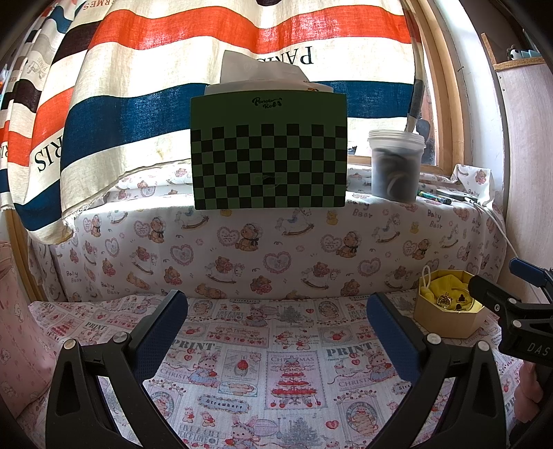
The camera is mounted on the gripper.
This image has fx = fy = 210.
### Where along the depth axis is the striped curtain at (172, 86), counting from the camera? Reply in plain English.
The range from the camera to the striped curtain at (172, 86) is 20.5 cm.

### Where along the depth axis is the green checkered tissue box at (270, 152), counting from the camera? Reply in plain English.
The range from the camera to the green checkered tissue box at (270, 152) is 21.1 cm.

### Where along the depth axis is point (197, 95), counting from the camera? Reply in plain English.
The range from the camera to point (197, 95) is 21.9 cm.

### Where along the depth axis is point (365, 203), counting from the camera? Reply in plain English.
The range from the camera to point (365, 203) is 25.7 cm.

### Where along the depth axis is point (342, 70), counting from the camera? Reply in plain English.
The range from the camera to point (342, 70) is 24.5 cm.

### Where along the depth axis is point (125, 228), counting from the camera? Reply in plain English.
The range from the camera to point (125, 228) is 25.9 cm.

